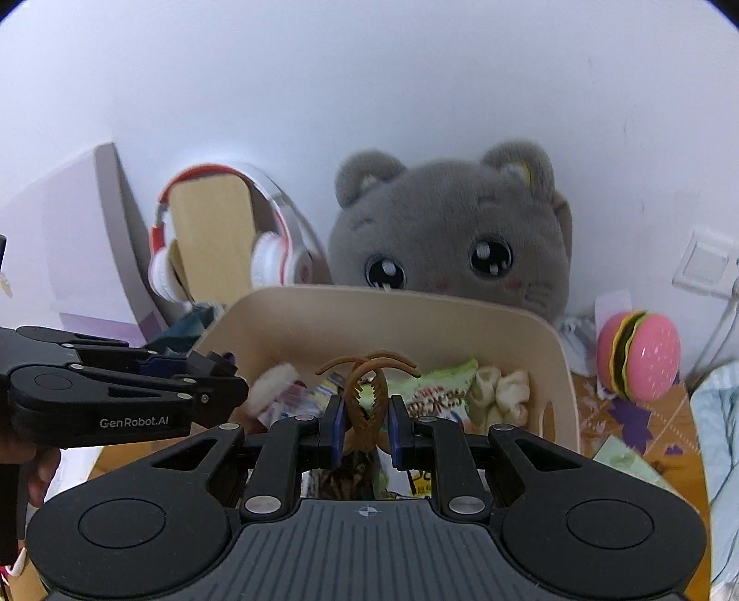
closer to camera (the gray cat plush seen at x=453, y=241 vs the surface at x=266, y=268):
gray cat plush seen at x=453, y=241
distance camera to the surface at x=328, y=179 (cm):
36.1
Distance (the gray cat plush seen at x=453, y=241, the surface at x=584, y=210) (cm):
16.5
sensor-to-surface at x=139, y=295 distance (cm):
48.3
